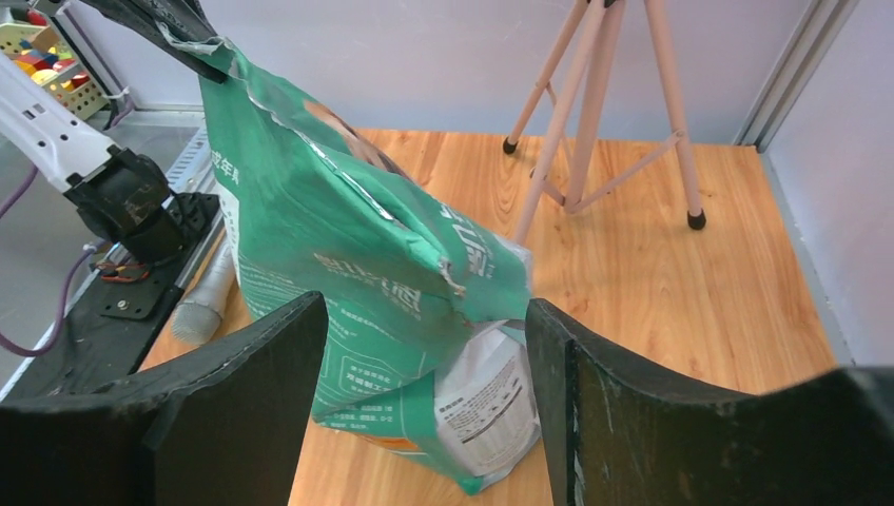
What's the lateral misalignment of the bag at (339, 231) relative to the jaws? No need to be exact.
left by 0.03 m
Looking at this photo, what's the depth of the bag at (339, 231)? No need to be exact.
0.17 m
